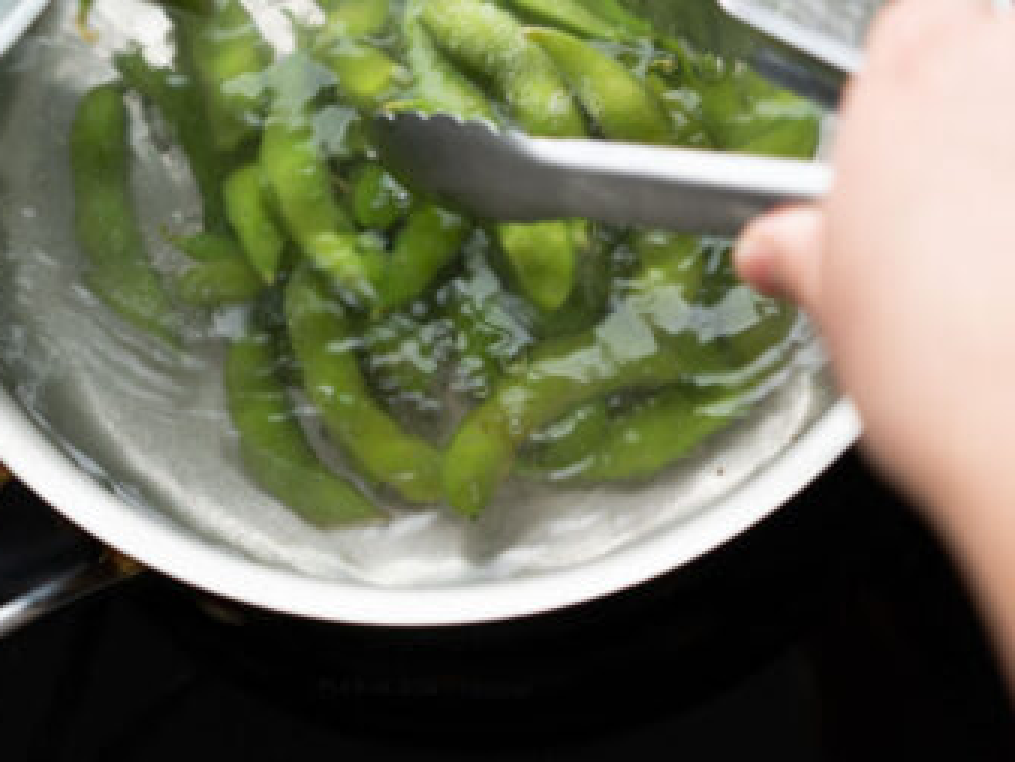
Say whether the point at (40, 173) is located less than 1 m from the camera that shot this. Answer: yes
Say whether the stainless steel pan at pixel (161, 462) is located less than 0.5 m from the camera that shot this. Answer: no
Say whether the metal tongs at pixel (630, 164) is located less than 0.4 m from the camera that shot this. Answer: no
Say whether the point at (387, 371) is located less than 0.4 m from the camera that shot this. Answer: no
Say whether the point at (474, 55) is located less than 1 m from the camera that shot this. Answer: yes
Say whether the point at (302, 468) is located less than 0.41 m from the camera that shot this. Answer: no
